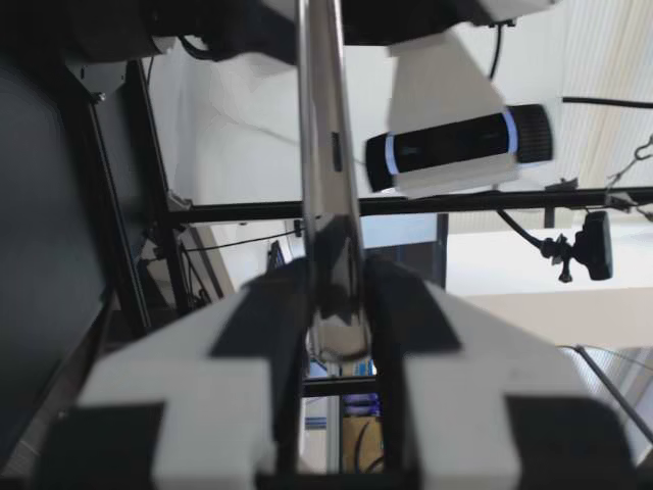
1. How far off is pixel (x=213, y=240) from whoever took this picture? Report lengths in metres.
1.099
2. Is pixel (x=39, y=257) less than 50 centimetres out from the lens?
no
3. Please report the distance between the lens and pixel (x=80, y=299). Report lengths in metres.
0.674
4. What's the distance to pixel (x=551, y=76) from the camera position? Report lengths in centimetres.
94.6
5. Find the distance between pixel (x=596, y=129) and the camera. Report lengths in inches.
69.4
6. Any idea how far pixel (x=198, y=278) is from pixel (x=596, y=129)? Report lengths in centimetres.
120.7
